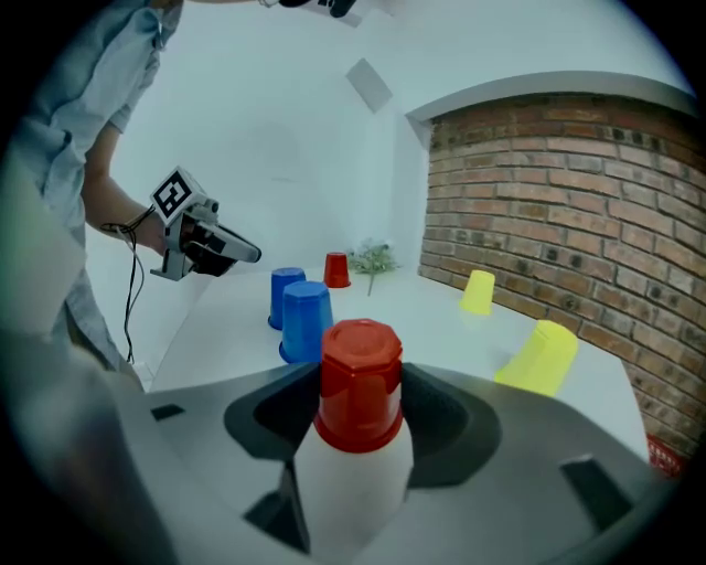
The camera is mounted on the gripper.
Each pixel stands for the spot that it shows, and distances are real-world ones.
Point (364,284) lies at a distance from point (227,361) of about 33.1 cm.
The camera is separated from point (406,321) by 26.2 cm.
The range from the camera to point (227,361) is 14.6 cm.
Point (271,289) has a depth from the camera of 21.5 cm.
